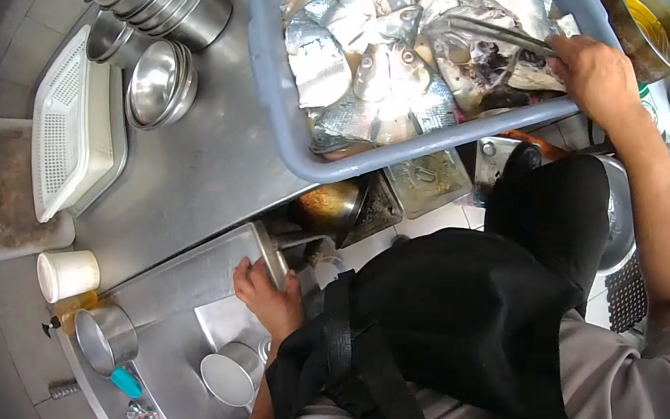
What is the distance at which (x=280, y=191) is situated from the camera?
0.495 m

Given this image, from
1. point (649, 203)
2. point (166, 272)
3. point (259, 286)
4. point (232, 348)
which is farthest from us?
point (232, 348)

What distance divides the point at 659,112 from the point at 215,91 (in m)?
0.991

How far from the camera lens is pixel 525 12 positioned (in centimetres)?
30.2

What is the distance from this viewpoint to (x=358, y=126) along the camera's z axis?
1.280 ft

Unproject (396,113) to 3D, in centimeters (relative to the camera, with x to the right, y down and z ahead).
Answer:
(7.6, -12.3, 37.5)

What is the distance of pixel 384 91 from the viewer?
380 millimetres

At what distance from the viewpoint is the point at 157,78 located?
503mm

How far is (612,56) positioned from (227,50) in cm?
64.1

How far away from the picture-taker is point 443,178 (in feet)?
3.000

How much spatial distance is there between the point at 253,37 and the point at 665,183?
1.698 ft

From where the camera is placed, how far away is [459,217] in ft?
4.010

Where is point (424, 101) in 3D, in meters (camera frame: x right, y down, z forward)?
(0.111, -0.139, 0.366)

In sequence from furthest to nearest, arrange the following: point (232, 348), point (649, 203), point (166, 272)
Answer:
1. point (232, 348)
2. point (166, 272)
3. point (649, 203)

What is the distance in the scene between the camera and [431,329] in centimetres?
21.1

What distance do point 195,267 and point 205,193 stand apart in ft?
0.485

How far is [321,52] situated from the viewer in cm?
39.3

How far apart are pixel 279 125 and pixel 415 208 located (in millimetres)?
683

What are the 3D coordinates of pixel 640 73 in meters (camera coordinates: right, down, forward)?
(0.609, -0.287, 0.342)

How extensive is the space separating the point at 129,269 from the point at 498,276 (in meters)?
0.730

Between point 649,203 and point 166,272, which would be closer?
point 649,203

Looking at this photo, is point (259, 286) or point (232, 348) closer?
point (259, 286)
